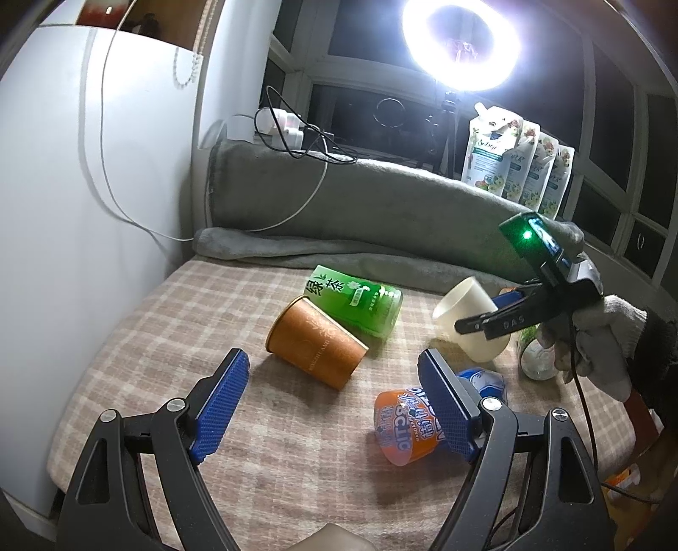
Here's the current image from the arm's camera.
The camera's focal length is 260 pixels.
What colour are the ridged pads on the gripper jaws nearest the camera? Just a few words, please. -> Dark blue
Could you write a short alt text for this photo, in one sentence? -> Cups and bottles lie on a checked cloth by a window while a gloved hand holds a gripper among them.
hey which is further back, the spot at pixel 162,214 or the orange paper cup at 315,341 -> spot at pixel 162,214
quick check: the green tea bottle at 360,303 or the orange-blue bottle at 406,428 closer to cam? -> orange-blue bottle
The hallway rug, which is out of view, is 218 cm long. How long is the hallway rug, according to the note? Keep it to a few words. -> 218 cm
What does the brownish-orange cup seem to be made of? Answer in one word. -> Paper
